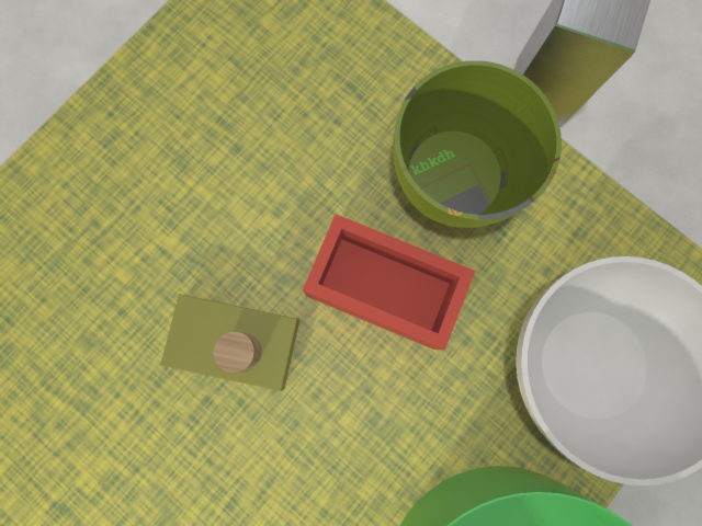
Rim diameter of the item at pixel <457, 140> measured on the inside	3 inches
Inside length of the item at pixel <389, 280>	3 inches
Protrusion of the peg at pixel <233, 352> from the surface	1 inch
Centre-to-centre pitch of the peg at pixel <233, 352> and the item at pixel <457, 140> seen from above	7 inches
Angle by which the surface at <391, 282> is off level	0 deg
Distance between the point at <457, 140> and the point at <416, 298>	4 inches
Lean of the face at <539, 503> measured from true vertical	90 deg
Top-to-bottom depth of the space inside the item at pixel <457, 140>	2 inches
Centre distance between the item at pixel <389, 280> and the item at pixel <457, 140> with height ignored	3 inches
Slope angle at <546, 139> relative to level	87 deg
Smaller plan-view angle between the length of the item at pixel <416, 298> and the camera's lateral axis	23 deg
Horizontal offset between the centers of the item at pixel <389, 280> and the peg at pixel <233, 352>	4 inches
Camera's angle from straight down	9 deg
